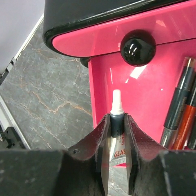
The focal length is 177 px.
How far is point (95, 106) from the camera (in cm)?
23.3
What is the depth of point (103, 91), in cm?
24.9
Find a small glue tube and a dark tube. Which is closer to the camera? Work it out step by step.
Small glue tube: pixel (116, 112), depth ~ 14.1 cm
Dark tube: pixel (180, 102), depth ~ 20.4 cm
Compare the depths: 14.1 < 20.4
Answer: small glue tube
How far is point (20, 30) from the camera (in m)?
0.494
